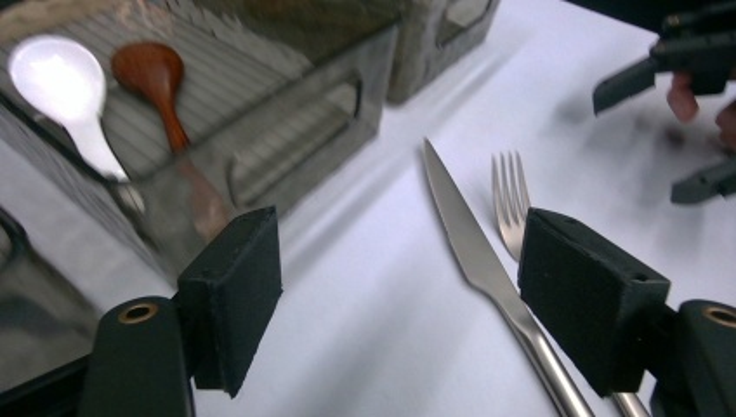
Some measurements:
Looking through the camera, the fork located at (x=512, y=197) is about 9 inches away.
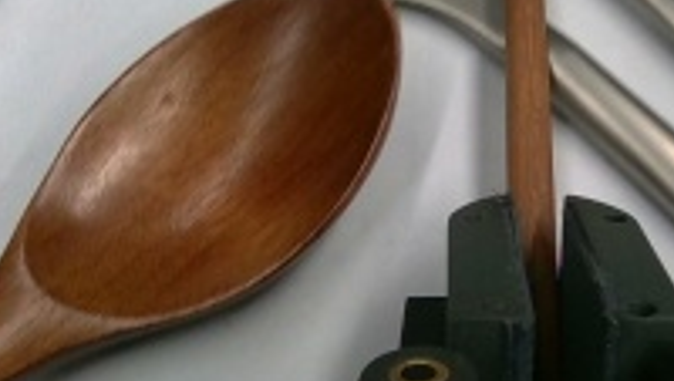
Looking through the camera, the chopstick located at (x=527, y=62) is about 5 inches away.
